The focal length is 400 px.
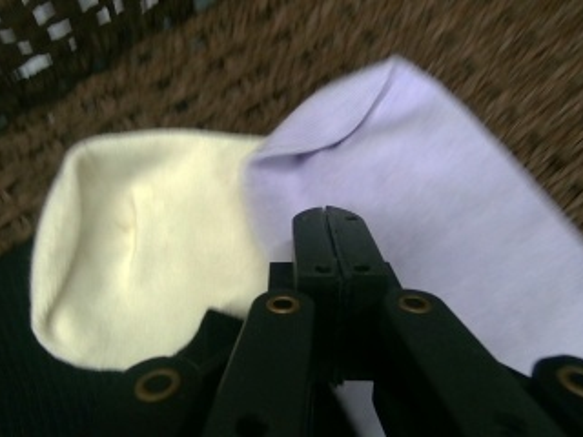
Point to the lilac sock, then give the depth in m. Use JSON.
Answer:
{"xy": [443, 226], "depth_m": 0.112}

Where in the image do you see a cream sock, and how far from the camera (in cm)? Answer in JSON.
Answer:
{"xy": [133, 237], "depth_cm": 12.4}

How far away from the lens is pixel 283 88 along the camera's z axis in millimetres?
148

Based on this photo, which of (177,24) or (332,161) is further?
(177,24)

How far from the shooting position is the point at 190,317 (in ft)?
0.394

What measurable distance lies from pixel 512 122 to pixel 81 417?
0.178 metres

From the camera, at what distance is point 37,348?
0.399ft

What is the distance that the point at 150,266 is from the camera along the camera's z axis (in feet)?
0.401

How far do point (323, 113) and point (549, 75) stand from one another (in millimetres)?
96

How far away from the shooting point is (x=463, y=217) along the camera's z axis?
4.46 inches

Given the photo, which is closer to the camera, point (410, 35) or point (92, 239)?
point (92, 239)

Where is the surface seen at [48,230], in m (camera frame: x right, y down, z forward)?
(-0.070, 0.003, 0.111)

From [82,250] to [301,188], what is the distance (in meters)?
0.067

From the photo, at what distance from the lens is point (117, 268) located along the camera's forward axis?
120 mm

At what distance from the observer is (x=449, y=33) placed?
0.501 ft

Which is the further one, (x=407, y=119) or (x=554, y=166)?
(x=554, y=166)

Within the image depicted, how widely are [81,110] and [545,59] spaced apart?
17.6cm

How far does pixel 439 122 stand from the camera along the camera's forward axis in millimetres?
123

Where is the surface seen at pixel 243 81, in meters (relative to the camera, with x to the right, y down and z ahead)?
(-0.018, -0.052, 0.148)
